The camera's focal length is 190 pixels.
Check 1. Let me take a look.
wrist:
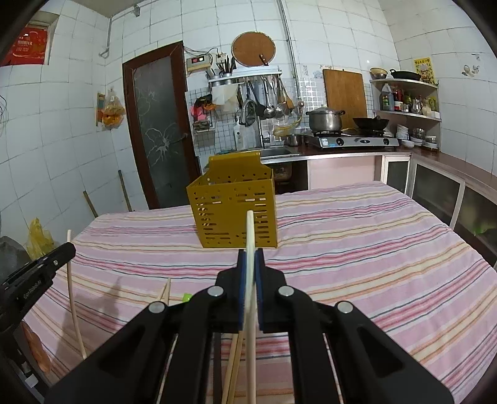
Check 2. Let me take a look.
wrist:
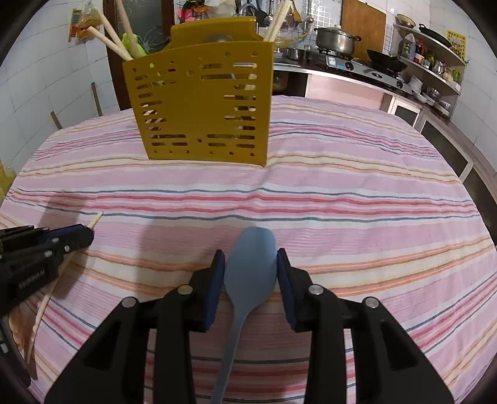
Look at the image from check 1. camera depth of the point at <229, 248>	35.9 centimetres
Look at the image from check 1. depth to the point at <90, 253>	36.1 centimetres
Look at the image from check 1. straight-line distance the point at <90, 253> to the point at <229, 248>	37.7 centimetres
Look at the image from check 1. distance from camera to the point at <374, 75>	122.9 centimetres
